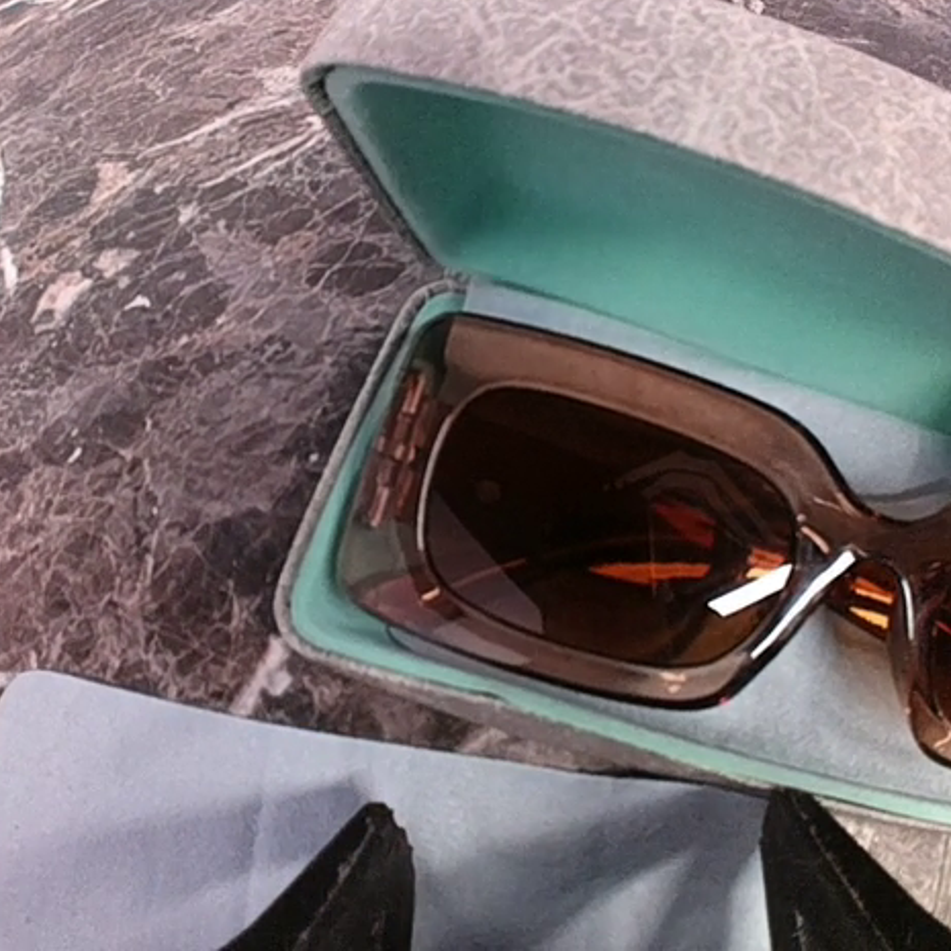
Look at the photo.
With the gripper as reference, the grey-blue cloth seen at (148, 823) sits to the left.
